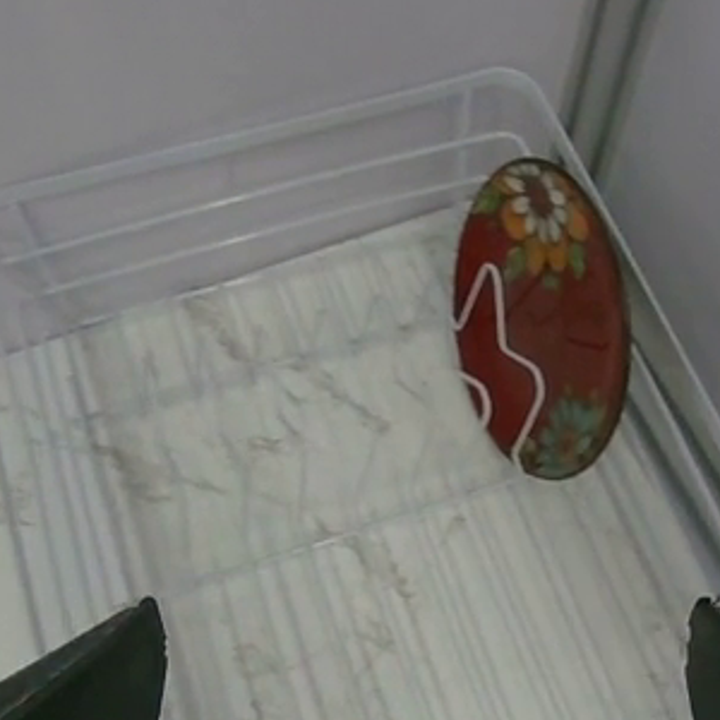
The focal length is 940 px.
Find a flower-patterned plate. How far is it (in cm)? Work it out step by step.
Pixel: (543, 334)
Edges: (541, 159), (541, 476)
Size in the image = 476 − 159 = 317 px
Real size ≈ 15.6 cm
Distance from the camera = focal length × real size ÷ size in the image = 940 × 15.6 ÷ 317 = 46.3 cm
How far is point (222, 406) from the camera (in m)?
0.536
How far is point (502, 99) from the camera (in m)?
0.522
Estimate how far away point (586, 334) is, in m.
0.437
